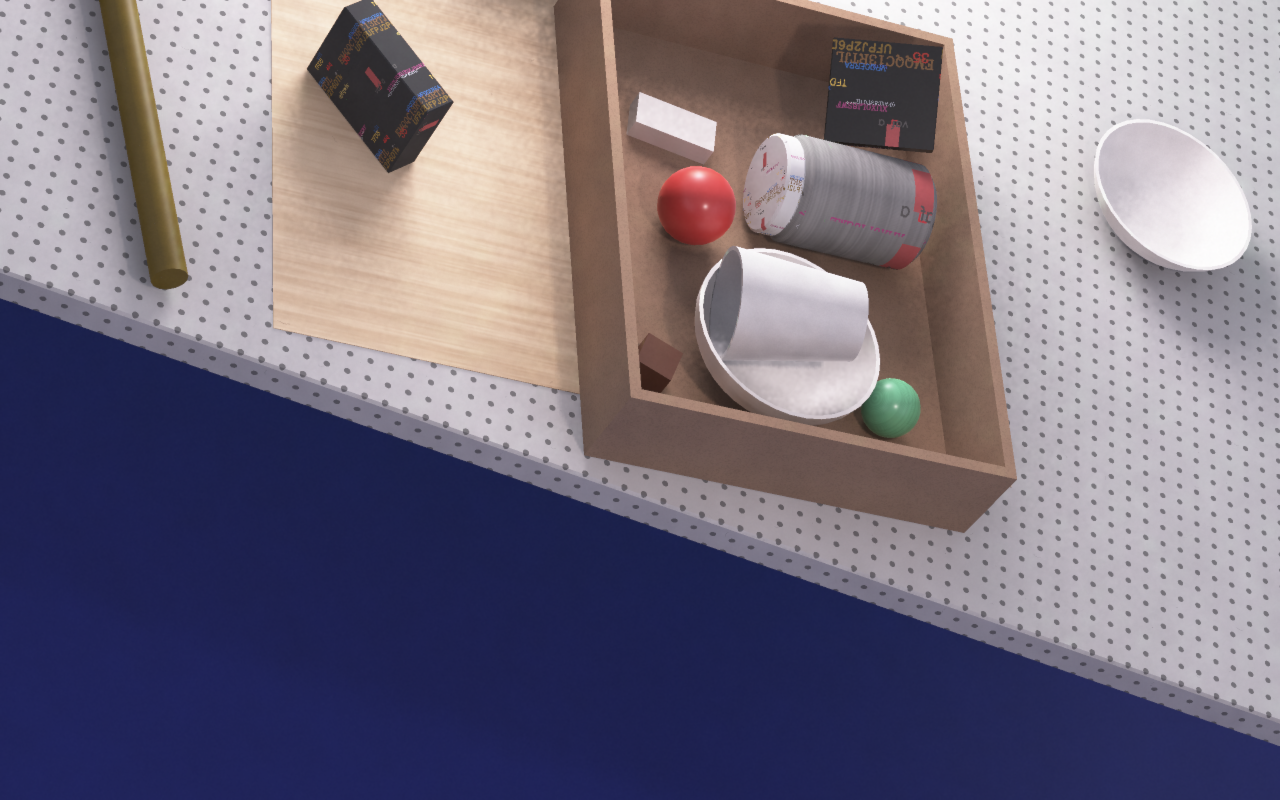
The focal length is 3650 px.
depth at the ball at column 696, row 205 (feet): 9
the bowl at column 1170, row 197 depth (from camera) (feet): 10
the box at column 883, row 95 z-depth (feet): 9
the cube at column 657, row 363 camera depth (feet): 8
the point at column 249, row 509 camera distance (feet): 10
additional distance the point at column 853, row 668 beyond the point at column 626, row 378 (feet): 3
camera-to-point at column 697, row 57 distance (feet): 9
